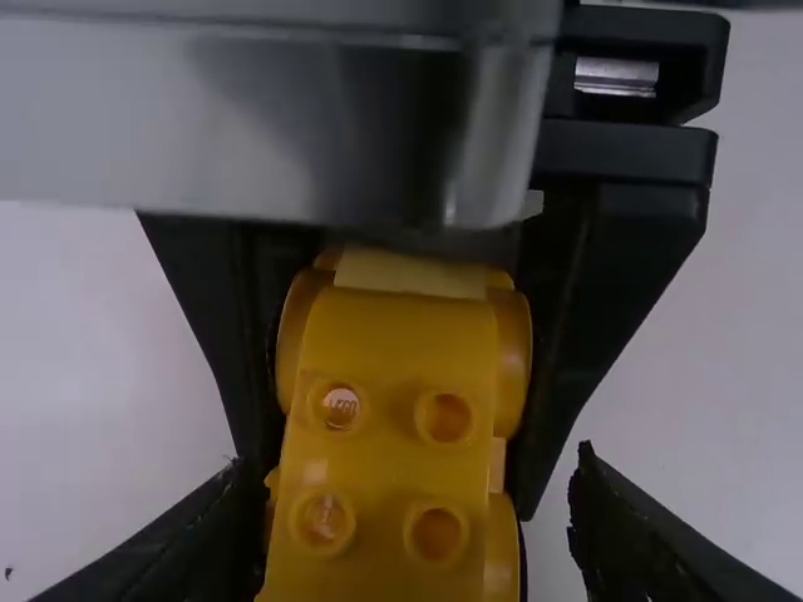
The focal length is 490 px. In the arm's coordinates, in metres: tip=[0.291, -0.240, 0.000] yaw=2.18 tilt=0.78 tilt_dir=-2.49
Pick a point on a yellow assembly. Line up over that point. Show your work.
Yellow assembly: pixel (390, 378)
Where the gripper would land: (414, 483)
Error right in the image ~ -0.003 m
Error up in the image ~ 0.017 m
Image right, in the arm's axes = (cos(yaw), sin(yaw)) = (cos(2.18), sin(2.18)) = (-0.572, 0.820)
Image up, in the arm's axes = (-sin(yaw), cos(yaw)) = (-0.820, -0.572)
Move = error right * image right + error up * image up = -0.003 * (-0.572, 0.820) + 0.017 * (-0.820, -0.572) = (-0.012, -0.012) m
Target = tip + move = (0.291, -0.240) + (-0.012, -0.012) = (0.279, -0.252) m
Length of the move = sqrt((-0.012)**2 + (-0.012)**2) = 0.017 m
Lined up already (within 0.02 m)? 0.017 < 0.02, so yes
